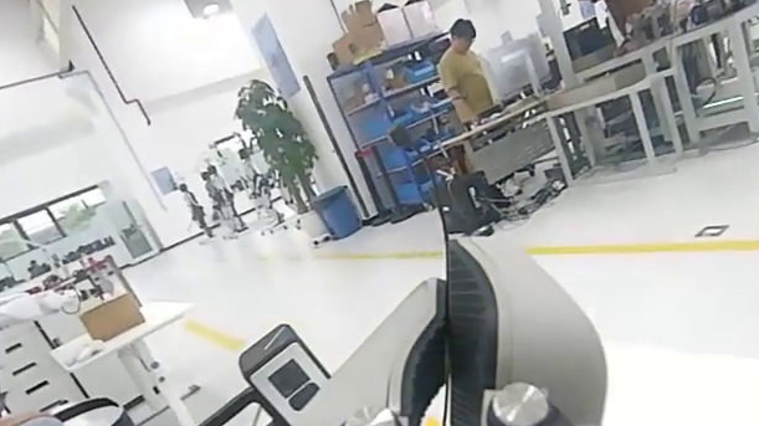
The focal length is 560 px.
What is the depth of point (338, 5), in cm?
521.8
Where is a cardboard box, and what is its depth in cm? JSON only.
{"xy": [112, 318], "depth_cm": 272.9}
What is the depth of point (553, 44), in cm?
435.9
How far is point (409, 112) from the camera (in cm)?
505.2
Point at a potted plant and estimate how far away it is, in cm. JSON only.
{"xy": [266, 118], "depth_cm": 570.8}
